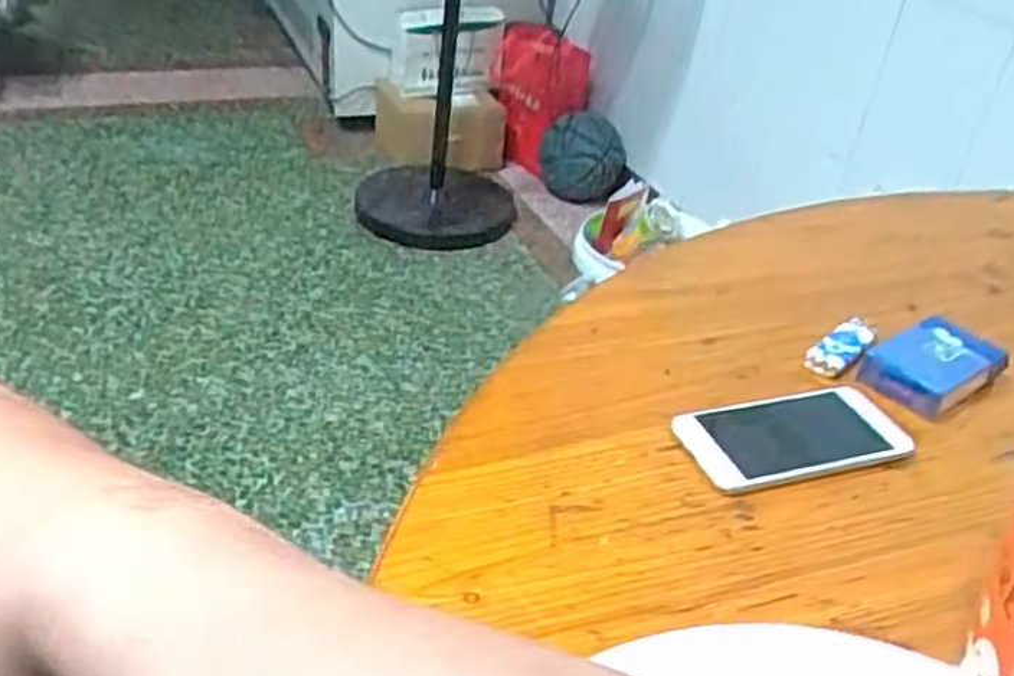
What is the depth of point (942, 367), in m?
0.573
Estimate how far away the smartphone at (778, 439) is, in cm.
53.0
